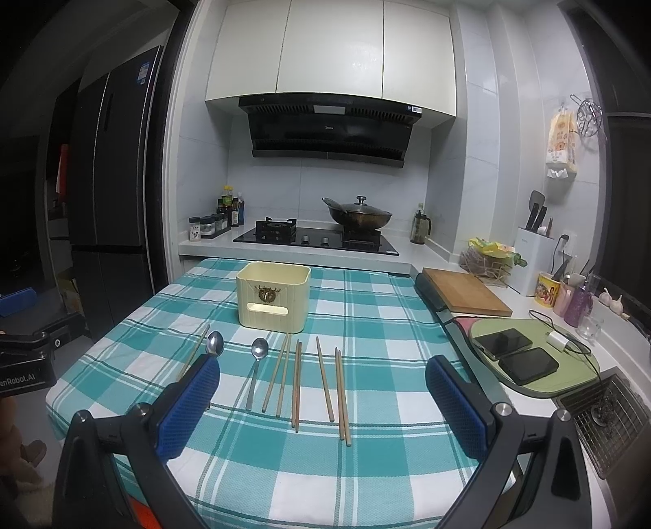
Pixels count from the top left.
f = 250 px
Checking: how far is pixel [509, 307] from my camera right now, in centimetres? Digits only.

57.5

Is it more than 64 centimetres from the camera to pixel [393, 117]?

yes

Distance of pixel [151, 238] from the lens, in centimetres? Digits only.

92.4

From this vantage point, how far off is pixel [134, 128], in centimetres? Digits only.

74.9

